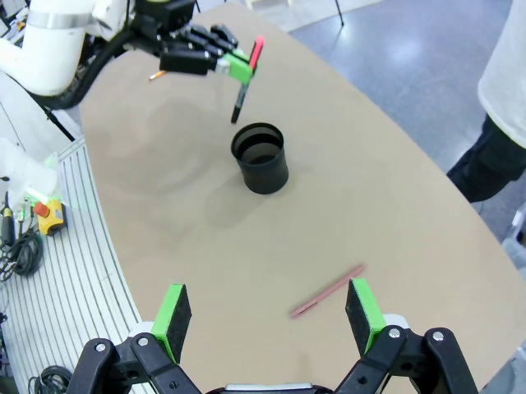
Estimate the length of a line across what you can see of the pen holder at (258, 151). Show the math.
Physical size ≈ 12.0 cm
Opposite edges: (249, 125), (277, 189)
Size in the image = sqrt((277 - 249)^2 + (189 - 125)^2) = 70 px
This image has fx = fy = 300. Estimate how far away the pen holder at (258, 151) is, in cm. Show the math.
Depth = focal length * physical size / size in the image = 300 * 12.0 / 70 = 51.4 cm
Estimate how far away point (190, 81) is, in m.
0.683
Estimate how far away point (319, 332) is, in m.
0.416
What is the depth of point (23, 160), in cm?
65.4
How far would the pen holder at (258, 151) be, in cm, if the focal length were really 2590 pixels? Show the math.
Depth = focal length * physical size / size in the image = 2590 * 12.0 / 70 = 444.0 cm
